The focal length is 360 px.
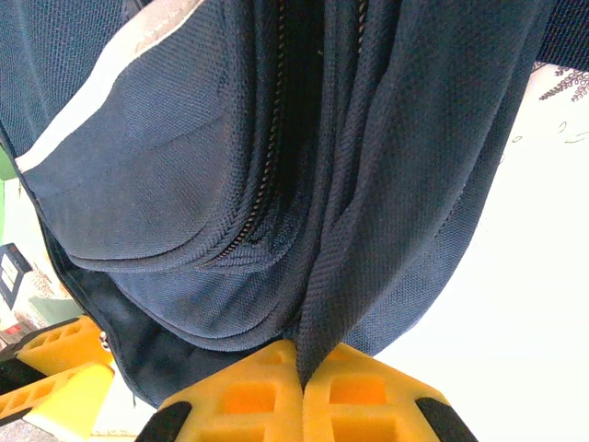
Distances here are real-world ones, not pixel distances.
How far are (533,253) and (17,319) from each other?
698 mm

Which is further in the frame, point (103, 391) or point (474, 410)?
point (103, 391)

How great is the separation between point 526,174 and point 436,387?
4.38 inches

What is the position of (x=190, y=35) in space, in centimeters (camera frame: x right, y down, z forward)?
(-2.7, -4.6, 8.8)

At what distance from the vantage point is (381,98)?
7.3cm

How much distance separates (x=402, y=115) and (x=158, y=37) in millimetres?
68

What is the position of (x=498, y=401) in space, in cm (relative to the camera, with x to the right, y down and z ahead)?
(9.1, 8.2, 16.0)

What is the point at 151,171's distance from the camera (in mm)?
116

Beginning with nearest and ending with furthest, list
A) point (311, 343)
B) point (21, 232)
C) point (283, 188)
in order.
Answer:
point (311, 343) < point (283, 188) < point (21, 232)

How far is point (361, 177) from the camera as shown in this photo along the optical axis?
0.250ft

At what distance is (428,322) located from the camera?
0.17 m

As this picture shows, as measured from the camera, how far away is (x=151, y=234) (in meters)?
0.12

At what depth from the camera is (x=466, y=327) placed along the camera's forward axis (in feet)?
0.51

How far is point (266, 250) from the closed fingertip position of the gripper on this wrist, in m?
0.03

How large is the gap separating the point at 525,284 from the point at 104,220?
165mm

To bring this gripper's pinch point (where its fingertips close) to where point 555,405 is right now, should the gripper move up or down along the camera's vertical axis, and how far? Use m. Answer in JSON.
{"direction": "down", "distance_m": 0.041}

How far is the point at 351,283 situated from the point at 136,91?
0.08m

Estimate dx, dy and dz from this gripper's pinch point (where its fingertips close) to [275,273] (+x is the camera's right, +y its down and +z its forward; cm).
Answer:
(-0.8, -2.0, 1.3)

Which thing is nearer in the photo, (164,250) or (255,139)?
(255,139)

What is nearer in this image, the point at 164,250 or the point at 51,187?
the point at 164,250

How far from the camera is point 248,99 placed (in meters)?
0.09

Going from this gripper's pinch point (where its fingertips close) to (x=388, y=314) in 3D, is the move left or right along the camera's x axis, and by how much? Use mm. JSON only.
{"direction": "right", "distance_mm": 30}

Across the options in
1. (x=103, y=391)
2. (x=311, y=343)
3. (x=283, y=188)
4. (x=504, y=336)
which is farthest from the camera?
(x=103, y=391)

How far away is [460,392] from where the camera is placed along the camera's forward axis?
16.9 cm

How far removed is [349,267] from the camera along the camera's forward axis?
0.07 m

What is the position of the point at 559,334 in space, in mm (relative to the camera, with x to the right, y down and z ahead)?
(101, 44, 136)

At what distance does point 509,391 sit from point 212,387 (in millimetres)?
146
